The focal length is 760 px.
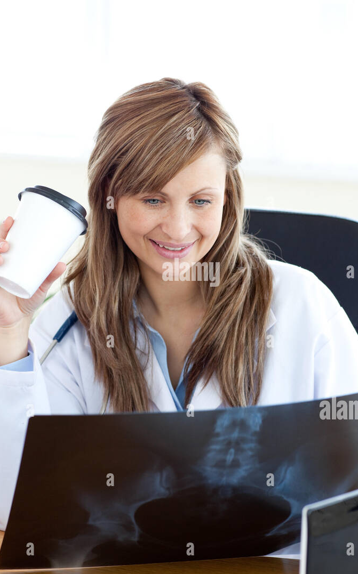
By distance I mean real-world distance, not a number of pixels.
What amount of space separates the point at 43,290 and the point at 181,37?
1.91m

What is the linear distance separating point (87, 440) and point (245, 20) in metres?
2.39

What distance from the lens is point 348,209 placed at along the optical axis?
2727 mm

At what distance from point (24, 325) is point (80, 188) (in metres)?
1.70

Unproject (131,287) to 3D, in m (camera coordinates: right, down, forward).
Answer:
(-0.09, 0.00, 1.43)

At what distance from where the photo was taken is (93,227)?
1430 mm

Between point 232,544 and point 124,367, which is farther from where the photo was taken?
point 124,367

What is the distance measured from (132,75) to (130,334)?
1.72m

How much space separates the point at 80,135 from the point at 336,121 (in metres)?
0.94

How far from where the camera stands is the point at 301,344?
1311 millimetres

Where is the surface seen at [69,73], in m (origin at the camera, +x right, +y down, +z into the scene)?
(-0.41, -0.79, 2.86)

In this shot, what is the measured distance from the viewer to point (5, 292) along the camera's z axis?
3.82ft

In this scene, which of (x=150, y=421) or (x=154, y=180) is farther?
(x=154, y=180)

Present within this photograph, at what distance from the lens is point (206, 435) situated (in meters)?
0.74

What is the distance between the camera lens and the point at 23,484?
0.75 meters

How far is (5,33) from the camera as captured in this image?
9.17 ft

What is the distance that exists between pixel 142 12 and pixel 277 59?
0.53 m

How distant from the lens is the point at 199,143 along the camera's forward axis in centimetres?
125

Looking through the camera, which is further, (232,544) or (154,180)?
(154,180)

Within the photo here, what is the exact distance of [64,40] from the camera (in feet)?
9.34

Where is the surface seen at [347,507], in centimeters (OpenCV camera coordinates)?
(14, 18, 61)

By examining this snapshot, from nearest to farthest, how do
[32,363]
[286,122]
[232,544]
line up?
[232,544]
[32,363]
[286,122]

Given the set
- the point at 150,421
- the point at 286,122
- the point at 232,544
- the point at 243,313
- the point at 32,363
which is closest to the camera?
the point at 150,421
